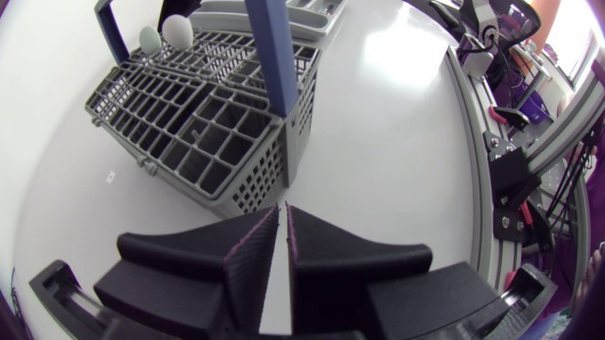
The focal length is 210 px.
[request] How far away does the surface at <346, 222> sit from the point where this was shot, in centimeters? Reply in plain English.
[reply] The surface at <346, 222> appears at a camera distance of 21.0 cm.
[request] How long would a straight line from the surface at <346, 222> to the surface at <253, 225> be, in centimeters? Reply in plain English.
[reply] The real-world distance between the surface at <346, 222> and the surface at <253, 225> is approximately 16.2 cm.
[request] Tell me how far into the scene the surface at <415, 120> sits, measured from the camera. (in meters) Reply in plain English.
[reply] The distance between the lens and the surface at <415, 120> is 0.281 m.
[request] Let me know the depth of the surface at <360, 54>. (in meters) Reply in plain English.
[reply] The camera is separated from the surface at <360, 54> by 0.363 m.
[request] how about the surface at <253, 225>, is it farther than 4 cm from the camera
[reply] yes
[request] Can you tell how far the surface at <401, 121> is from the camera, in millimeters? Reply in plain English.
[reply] The surface at <401, 121> sits 279 mm from the camera.
